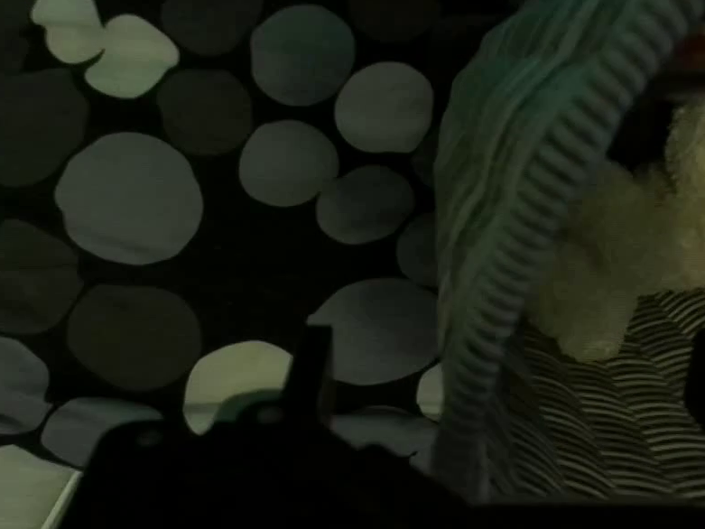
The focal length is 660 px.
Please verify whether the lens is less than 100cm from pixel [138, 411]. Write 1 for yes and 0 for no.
1

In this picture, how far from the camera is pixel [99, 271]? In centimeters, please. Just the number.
42.5

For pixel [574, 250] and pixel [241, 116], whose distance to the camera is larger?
pixel [241, 116]

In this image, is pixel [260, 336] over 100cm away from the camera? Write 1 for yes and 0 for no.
0

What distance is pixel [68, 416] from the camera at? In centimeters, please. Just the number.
45.0

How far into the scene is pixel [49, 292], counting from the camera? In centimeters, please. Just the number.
43.4

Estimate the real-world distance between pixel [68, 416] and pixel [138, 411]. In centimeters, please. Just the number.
4.8

